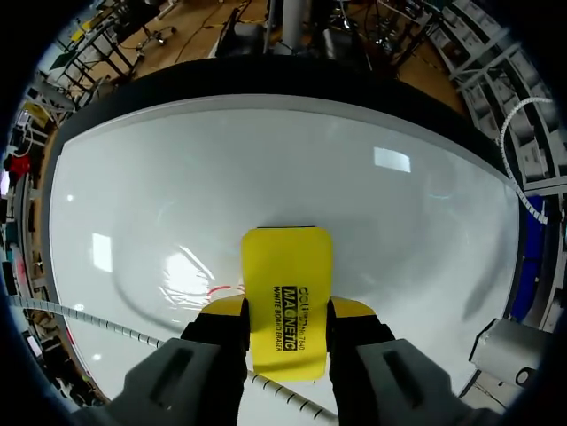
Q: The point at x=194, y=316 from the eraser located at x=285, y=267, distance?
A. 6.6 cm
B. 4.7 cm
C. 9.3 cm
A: C
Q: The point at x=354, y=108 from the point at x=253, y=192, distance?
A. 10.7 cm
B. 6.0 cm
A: A
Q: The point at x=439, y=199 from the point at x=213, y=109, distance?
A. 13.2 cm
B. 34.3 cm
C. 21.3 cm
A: C
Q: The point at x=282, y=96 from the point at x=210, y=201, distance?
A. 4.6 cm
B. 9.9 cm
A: B
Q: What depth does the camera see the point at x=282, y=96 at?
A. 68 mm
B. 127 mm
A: B
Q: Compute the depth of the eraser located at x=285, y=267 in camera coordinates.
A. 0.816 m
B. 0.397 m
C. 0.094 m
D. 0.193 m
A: C
